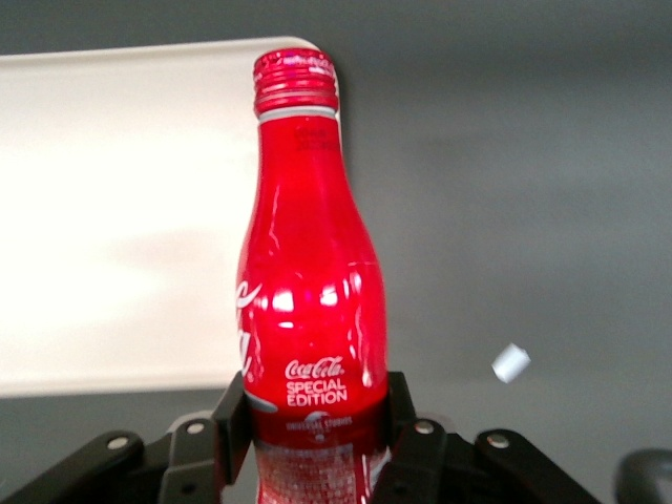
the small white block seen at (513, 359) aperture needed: 32 mm
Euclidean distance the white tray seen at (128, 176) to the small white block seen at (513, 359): 355 mm
